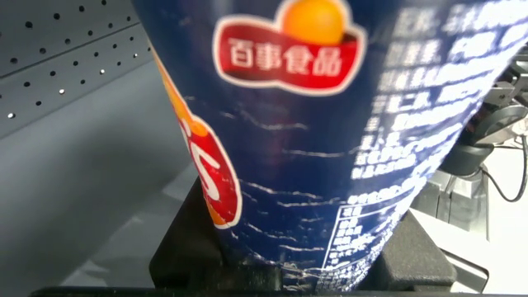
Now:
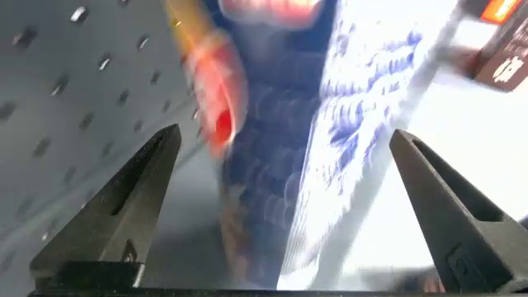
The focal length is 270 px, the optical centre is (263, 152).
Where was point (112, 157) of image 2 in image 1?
[47, 59]
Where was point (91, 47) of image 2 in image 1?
out of view
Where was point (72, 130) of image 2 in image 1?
[19, 29]
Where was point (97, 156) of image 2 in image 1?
[36, 54]
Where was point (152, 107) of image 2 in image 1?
[79, 31]
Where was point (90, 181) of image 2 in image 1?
[30, 71]
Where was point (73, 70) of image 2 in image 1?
out of view
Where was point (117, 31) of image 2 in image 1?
out of view
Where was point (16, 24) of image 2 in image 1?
out of view
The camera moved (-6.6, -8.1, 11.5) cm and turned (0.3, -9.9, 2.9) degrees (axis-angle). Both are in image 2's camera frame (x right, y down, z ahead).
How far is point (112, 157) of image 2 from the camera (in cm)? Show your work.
Same point in image 1: (47, 59)
Lens distortion: small
Without the rotation = (47, 59) rotated by (-0.3, 9.9, -2.9) degrees = (111, 79)
Parallax in y = 79 - 157 = -78 px
Pixels from centre = 79 - 152 = -73 px
Depth = (focal length · move down - pixels from centre · move ahead) / parallax = (270 · (-8.1) - (-73) · 11.5) / (-78) = (-2187 - (-839.5)) / (-78) = -1347.5 / (-78) = 17.3 cm
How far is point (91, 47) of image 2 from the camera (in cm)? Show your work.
Same point in image 1: out of view, so can't triangulate
Estimated depth ≈ 13.3 cm
